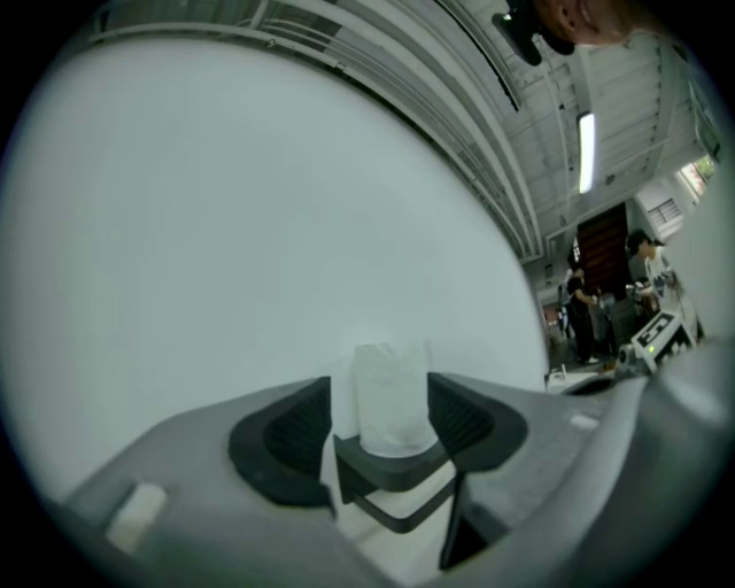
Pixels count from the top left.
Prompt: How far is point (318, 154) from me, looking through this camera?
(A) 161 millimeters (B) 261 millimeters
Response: (B)

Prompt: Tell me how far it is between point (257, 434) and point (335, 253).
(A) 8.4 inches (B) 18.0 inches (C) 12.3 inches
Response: (A)

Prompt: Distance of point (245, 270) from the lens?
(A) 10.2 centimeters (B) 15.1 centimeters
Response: (B)

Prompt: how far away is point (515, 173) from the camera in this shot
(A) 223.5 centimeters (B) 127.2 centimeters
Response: (B)

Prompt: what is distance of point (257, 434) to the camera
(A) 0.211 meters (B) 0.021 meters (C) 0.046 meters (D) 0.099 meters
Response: (C)

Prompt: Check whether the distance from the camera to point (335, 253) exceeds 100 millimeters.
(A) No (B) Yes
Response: (B)

